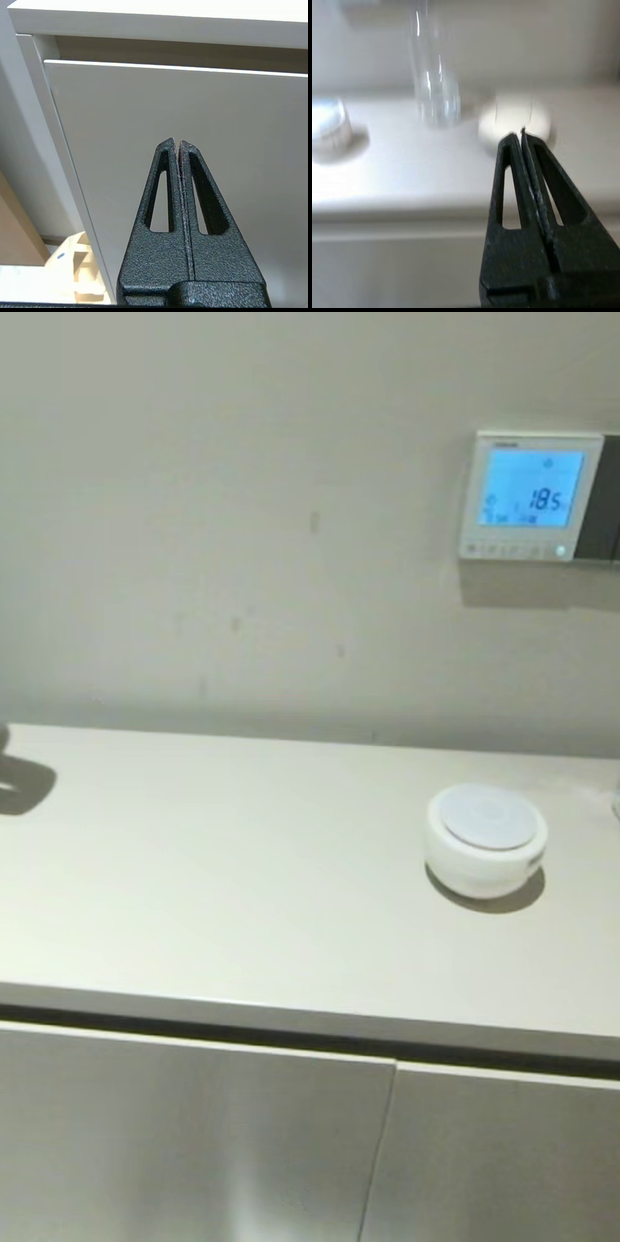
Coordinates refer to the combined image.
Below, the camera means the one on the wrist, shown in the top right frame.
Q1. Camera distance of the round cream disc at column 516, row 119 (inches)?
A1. about 15.7 inches

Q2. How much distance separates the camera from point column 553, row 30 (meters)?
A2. about 0.488 meters

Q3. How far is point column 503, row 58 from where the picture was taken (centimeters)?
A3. about 52.6 centimeters

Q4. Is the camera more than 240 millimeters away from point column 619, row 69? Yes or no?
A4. yes

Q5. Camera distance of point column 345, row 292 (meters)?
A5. about 0.446 meters

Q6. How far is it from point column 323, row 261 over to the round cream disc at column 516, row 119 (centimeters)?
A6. about 34.4 centimeters

